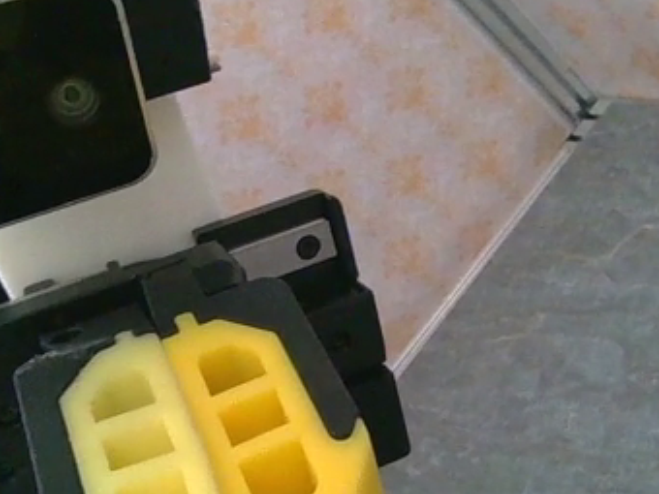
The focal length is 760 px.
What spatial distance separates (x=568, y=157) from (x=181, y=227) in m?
0.717

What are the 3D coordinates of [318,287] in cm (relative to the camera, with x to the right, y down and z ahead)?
(-0.3, 1.0, 17.9)

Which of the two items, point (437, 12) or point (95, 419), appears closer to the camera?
point (95, 419)

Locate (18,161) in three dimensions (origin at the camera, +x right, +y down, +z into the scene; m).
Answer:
(-0.056, -0.015, 0.132)

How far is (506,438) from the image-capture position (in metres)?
0.631

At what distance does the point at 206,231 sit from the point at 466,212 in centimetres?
75.6

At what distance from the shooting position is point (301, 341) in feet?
0.430

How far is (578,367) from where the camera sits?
62.2 cm

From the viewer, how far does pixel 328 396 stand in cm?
12.2

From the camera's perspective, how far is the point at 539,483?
1.894 ft

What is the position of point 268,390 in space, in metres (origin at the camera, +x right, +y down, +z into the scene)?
(-0.010, 0.023, 0.123)

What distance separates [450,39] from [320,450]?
778 mm

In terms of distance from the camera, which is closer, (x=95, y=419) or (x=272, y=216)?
(x=95, y=419)

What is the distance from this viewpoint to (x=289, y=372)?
0.125 meters

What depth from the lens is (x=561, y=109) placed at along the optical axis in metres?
0.891

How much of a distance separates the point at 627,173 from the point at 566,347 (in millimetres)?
191

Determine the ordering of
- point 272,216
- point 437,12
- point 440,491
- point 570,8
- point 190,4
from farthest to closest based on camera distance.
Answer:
point 437,12 > point 570,8 > point 440,491 > point 272,216 > point 190,4

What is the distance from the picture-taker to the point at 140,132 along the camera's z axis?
139 mm

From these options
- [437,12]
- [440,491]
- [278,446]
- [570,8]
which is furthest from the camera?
[437,12]

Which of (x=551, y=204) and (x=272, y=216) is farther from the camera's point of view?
(x=551, y=204)

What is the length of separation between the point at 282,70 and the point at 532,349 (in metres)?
0.371

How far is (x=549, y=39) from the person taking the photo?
2.740 ft

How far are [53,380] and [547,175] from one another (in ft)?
2.501
